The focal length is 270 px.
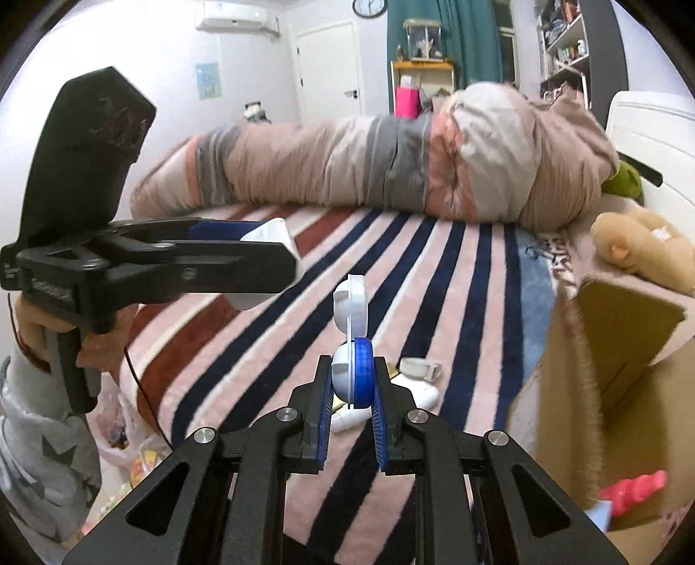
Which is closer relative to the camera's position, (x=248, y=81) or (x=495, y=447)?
(x=495, y=447)

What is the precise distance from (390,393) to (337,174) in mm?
606

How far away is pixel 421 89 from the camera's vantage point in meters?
2.000

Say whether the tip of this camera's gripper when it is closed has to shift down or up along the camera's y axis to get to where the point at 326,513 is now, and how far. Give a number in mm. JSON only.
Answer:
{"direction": "down", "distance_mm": 154}

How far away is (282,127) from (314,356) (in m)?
0.662

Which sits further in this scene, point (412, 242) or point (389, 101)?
point (389, 101)

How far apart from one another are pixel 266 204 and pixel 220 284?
0.750 m

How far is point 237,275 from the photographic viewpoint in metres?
0.088

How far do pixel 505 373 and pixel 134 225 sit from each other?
1.240 feet

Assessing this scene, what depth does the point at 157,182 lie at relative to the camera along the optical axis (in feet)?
2.189

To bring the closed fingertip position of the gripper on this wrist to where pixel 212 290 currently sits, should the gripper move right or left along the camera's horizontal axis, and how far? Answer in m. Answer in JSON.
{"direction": "left", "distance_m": 0.047}

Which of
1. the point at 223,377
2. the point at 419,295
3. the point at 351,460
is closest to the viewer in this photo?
the point at 351,460

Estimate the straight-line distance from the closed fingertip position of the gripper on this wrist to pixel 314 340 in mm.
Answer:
219

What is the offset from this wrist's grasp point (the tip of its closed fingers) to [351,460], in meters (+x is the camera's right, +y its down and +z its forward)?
(0.004, 0.117, 0.090)

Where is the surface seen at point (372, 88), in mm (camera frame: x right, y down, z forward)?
(297, -2347, 2342)

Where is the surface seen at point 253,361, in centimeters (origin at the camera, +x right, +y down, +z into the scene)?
(-11.7, 8.1, 31.7)

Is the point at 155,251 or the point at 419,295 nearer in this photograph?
the point at 155,251

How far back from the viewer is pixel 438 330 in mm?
339

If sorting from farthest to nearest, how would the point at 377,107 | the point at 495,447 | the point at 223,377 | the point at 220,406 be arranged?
the point at 377,107
the point at 223,377
the point at 220,406
the point at 495,447

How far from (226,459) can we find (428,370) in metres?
0.236

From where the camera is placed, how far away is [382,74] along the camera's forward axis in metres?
2.177

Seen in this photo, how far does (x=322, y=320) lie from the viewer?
36.9 centimetres

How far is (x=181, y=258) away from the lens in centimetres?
7.5

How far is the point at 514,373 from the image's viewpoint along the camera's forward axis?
0.882 ft

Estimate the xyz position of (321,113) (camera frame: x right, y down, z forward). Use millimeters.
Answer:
(-318, -2297, 2779)

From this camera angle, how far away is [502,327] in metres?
0.329

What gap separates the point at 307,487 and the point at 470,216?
0.610 metres
